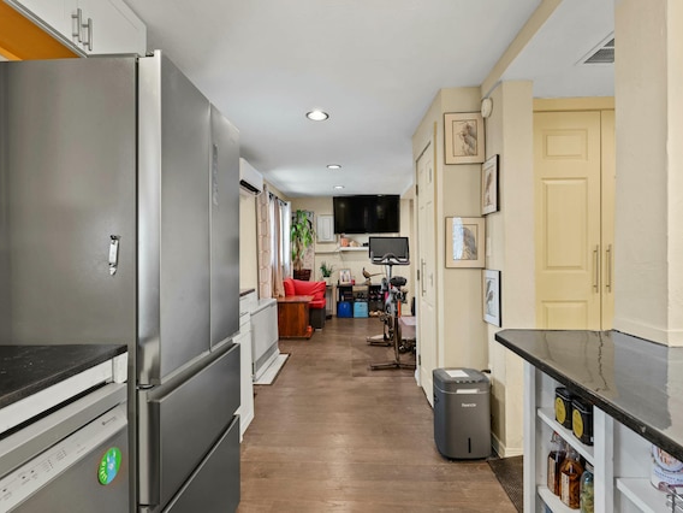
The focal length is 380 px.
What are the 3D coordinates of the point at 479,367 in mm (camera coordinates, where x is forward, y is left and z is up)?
(2708, -973, -787)

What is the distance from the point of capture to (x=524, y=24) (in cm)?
193

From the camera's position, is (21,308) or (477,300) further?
(477,300)

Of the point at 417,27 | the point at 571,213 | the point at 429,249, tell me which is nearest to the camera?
the point at 417,27

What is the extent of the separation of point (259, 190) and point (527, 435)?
12.4 ft

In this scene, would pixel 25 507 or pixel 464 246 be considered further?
pixel 464 246

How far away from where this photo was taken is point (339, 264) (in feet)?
26.9

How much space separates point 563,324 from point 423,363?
1.30 metres

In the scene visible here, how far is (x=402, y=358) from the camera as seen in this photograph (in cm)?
473

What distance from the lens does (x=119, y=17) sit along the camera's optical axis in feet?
5.48

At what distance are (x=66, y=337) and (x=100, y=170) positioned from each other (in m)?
0.50

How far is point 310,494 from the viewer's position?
2.03 metres

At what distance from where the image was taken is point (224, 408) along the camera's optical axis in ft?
5.08

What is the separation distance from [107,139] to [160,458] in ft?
3.08

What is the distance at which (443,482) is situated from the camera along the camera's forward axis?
2.12m

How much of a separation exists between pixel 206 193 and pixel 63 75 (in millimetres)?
534

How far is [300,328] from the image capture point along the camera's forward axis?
5858 millimetres

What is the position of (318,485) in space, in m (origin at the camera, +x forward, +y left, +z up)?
(2.10, 0.13, -1.27)

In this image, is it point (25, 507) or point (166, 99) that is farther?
point (166, 99)

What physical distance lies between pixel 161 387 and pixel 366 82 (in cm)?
224

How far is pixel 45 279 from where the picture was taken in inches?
42.9

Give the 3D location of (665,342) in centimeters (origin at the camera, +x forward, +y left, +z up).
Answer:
(118, -99, -26)

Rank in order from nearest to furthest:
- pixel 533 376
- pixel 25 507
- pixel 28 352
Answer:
pixel 25 507 → pixel 28 352 → pixel 533 376
